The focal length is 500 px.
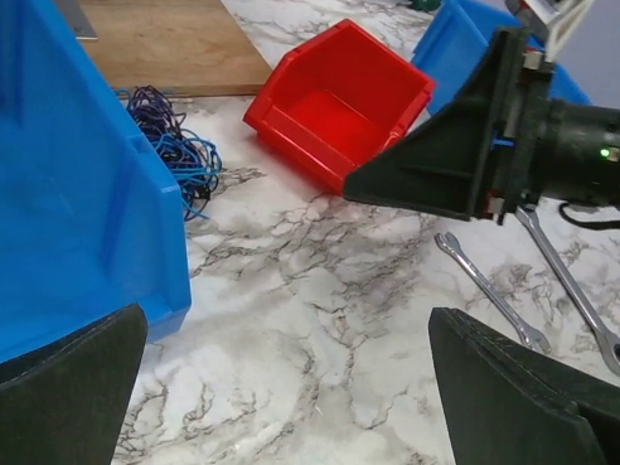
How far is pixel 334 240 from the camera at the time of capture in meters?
0.43

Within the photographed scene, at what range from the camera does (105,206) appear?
28.2cm

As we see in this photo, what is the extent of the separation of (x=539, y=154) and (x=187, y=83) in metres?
0.32

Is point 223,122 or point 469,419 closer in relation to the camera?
point 469,419

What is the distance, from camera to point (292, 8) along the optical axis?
675 mm

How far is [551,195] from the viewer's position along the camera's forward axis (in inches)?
11.35

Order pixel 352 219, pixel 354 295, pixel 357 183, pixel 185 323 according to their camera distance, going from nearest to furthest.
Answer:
pixel 357 183, pixel 185 323, pixel 354 295, pixel 352 219

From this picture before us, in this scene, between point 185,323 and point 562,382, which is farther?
point 185,323

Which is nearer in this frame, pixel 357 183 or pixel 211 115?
pixel 357 183

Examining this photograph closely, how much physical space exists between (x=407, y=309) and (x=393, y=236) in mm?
81

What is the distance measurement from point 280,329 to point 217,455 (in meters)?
0.10

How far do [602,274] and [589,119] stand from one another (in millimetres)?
393

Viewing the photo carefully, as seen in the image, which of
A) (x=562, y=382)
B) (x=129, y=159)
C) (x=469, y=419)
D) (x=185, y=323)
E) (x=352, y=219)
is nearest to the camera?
(x=562, y=382)

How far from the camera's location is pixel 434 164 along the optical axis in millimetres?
279

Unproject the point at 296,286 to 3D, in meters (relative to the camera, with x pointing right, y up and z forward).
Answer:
(-0.010, -0.042, 0.377)

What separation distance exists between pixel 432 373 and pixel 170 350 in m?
0.20

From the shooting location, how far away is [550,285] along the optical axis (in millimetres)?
525

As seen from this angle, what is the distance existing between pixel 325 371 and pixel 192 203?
0.16 m

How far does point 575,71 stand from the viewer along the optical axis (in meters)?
0.77

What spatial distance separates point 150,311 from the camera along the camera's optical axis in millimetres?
251

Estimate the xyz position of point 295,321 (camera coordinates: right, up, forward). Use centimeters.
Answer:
(-1.1, -6.5, 35.6)

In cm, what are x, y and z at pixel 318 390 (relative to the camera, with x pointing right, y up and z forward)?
(0.6, -10.6, 32.8)

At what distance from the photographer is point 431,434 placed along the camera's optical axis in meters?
0.34
